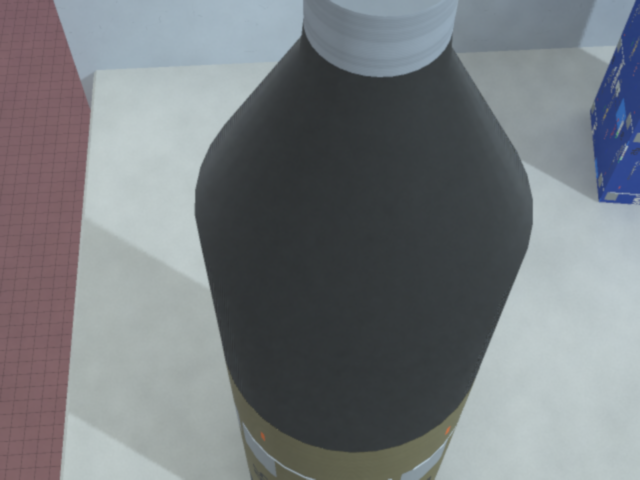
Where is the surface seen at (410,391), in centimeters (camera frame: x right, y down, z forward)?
(2.4, 4.0, 23.7)

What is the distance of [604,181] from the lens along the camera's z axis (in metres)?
0.500

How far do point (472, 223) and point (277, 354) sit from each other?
6.1 cm

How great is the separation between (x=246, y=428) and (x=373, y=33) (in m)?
0.191

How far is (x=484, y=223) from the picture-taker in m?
0.205

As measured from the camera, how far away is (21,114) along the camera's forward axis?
166.9cm

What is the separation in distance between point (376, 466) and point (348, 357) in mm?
89

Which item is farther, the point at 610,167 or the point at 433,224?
the point at 610,167

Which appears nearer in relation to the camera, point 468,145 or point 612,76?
point 468,145

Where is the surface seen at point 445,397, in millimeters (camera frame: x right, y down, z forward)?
(36, 46, 258)

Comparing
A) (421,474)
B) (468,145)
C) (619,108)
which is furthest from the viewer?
(619,108)

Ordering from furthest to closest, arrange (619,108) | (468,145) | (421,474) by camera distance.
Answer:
(619,108)
(421,474)
(468,145)

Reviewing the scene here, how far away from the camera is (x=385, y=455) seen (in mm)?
282

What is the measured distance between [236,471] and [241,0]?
266 mm

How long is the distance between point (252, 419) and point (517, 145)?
11.74 inches

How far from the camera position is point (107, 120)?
0.539 metres

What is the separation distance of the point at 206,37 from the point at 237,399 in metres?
0.303

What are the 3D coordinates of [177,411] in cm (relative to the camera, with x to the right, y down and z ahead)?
(-7.1, 8.6, 44.4)

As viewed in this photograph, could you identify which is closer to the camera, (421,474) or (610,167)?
(421,474)

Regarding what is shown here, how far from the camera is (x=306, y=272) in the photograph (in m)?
0.201

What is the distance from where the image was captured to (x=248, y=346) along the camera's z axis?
23.7cm

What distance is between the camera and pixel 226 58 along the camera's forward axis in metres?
0.558

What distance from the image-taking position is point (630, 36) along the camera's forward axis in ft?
1.543
